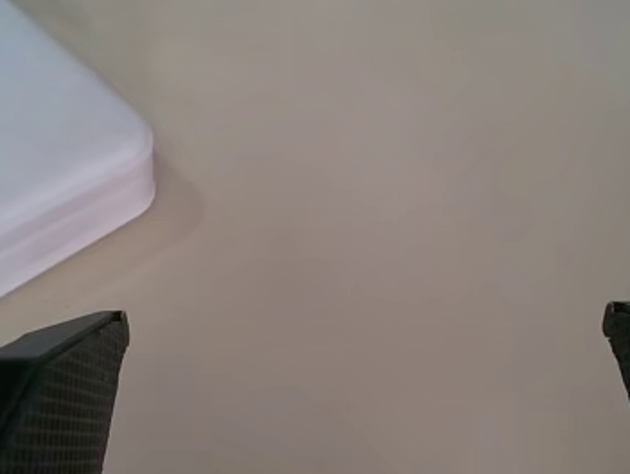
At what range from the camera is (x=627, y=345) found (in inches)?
3.84

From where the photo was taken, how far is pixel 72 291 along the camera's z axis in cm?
21.1

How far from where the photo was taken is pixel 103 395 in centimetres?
9.2

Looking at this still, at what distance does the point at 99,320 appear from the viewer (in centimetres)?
9.6
